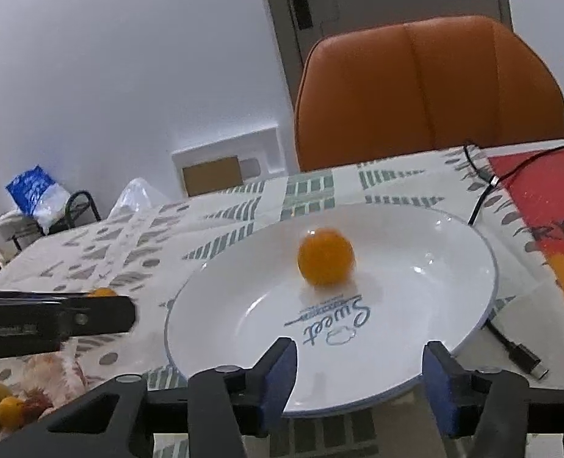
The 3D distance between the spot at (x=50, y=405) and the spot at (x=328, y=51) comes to 68 cm.
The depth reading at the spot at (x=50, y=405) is 28 cm.
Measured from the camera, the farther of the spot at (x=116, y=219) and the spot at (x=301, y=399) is the spot at (x=116, y=219).
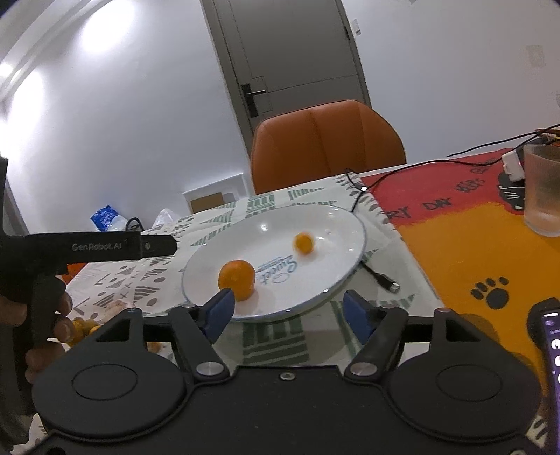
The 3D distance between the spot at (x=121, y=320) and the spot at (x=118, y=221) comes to 208 cm.
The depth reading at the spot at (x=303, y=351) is 20 cm.
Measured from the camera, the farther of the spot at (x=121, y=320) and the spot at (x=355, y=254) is the spot at (x=355, y=254).
